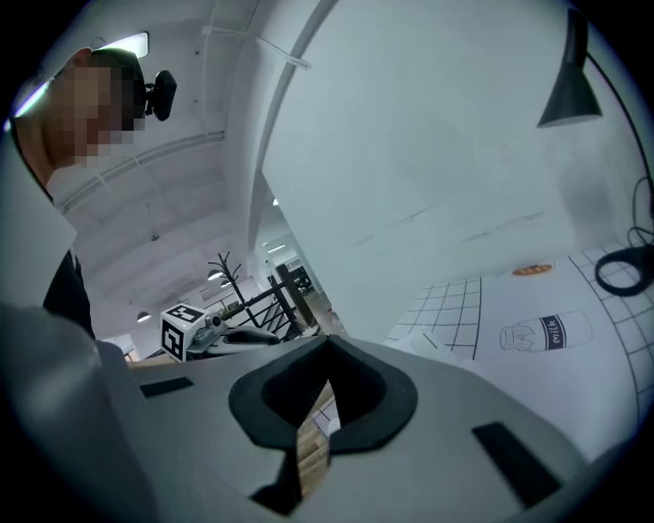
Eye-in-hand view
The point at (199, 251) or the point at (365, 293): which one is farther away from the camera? the point at (199, 251)
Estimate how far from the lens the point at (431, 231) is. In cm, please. 51 cm
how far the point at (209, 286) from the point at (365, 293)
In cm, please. 623 cm
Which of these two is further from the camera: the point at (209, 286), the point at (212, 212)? the point at (209, 286)
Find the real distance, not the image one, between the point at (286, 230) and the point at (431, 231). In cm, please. 473 cm
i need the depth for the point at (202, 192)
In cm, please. 262 cm
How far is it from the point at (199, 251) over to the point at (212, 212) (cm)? 169 cm
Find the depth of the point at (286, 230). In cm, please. 480 cm
